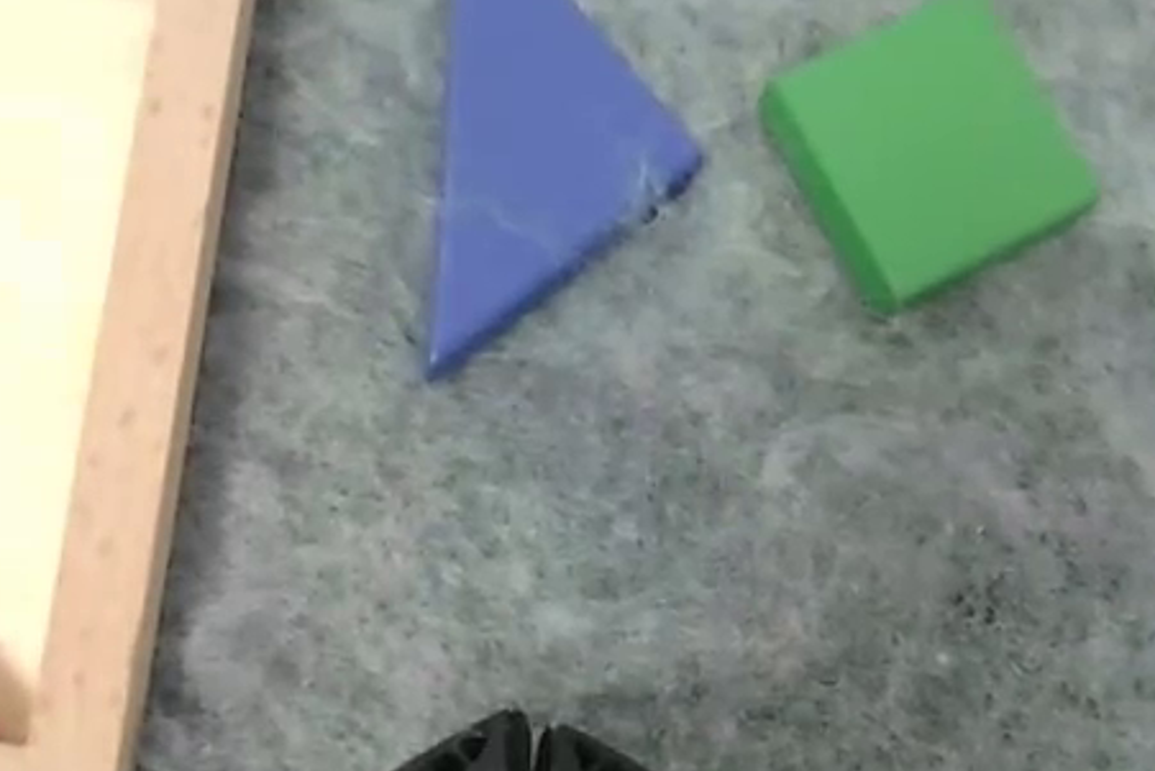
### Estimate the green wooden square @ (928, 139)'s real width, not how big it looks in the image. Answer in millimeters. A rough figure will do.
38

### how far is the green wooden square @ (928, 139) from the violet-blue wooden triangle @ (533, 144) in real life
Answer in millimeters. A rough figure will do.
56

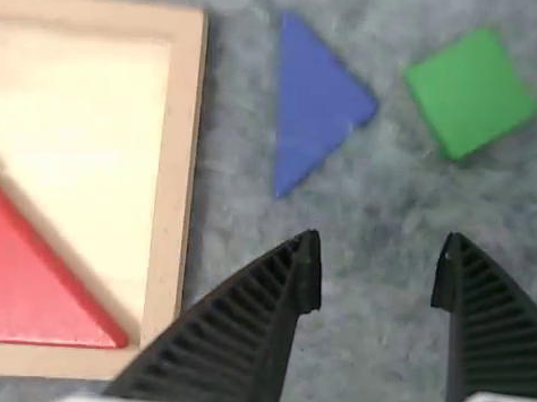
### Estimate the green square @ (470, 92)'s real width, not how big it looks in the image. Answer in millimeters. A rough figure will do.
36

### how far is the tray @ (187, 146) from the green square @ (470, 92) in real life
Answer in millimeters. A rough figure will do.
99

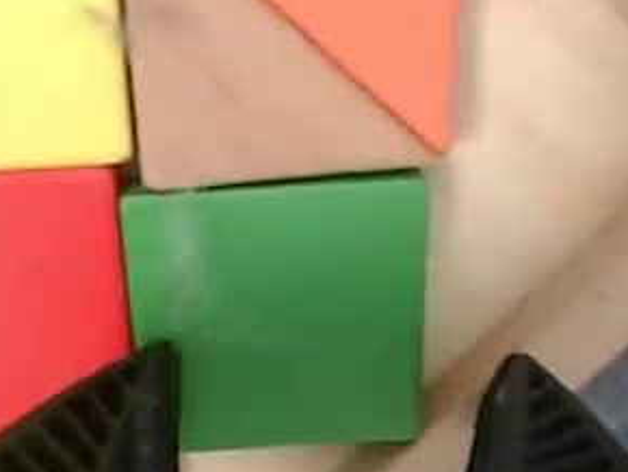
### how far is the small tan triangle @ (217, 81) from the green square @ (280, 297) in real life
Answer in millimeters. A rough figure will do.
29

